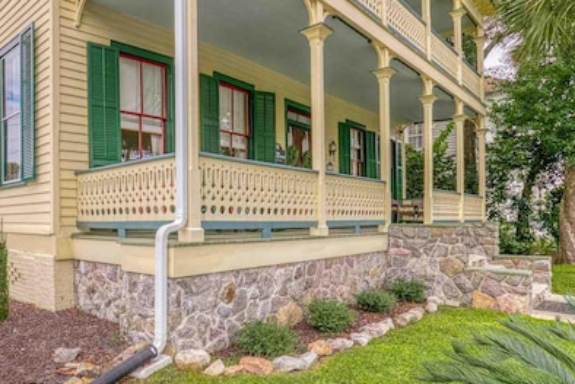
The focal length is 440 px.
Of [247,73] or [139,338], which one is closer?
[139,338]

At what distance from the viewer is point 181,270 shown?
13.4 ft

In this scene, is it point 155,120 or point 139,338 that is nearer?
point 139,338

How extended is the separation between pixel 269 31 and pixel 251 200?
3.67 metres

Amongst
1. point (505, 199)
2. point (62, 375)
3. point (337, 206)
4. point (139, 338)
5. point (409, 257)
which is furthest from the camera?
point (505, 199)

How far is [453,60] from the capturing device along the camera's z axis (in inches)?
423

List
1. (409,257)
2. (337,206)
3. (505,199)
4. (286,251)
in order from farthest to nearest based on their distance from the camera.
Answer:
(505,199) → (409,257) → (337,206) → (286,251)

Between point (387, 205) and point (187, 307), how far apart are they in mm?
4784

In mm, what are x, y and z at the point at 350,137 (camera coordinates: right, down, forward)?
(1616, -1412, 12139)

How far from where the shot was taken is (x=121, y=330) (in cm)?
459

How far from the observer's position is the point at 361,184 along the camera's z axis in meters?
7.21

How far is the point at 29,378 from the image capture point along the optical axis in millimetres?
3568

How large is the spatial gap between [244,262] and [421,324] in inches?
112

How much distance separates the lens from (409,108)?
1254cm

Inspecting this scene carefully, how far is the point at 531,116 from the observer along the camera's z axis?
1294 centimetres

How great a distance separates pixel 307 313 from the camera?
568cm

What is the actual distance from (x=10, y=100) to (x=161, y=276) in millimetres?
4513

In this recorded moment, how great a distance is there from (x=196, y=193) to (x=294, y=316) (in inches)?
85.8

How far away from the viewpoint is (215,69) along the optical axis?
7917 mm

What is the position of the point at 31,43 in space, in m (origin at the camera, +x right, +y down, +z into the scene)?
(-3.49, -2.02, 5.67)

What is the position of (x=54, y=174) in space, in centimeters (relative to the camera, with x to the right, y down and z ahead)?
(-296, -22, 527)

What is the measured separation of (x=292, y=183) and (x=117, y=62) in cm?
303
